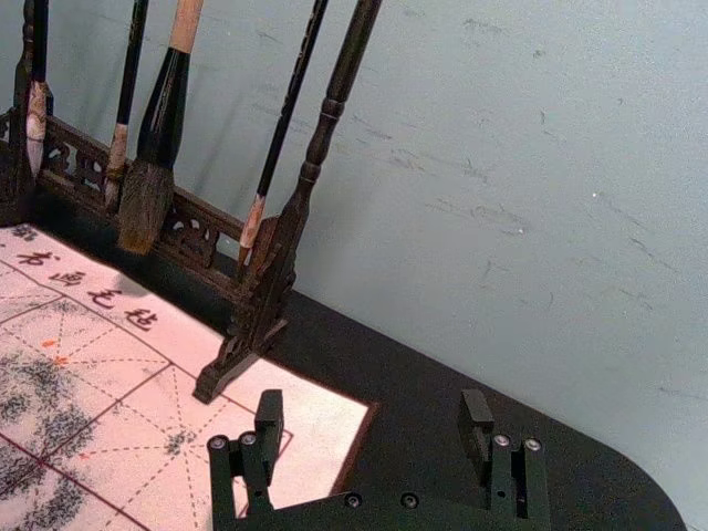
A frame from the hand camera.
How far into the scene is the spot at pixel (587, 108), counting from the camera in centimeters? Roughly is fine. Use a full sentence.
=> From the lens, the spot at pixel (587, 108) is about 34cm away.
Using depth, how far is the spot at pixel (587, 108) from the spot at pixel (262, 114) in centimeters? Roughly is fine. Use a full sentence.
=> Going straight from the spot at pixel (587, 108) to the spot at pixel (262, 114) covers 28cm.
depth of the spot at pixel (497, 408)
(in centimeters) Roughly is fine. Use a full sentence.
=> From where the picture was taken, the spot at pixel (497, 408) is about 40cm away.
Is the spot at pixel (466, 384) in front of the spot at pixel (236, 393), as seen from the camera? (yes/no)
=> No.
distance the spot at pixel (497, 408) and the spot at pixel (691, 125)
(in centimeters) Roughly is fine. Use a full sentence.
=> The estimated distance from the spot at pixel (691, 125) to the spot at pixel (497, 408) is 28cm.
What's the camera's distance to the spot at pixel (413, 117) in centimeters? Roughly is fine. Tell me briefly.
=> The spot at pixel (413, 117) sits 37cm from the camera.
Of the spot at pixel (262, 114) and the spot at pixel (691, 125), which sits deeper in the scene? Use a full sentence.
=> Between the spot at pixel (262, 114) and the spot at pixel (691, 125), the one lying at greater depth is the spot at pixel (262, 114).
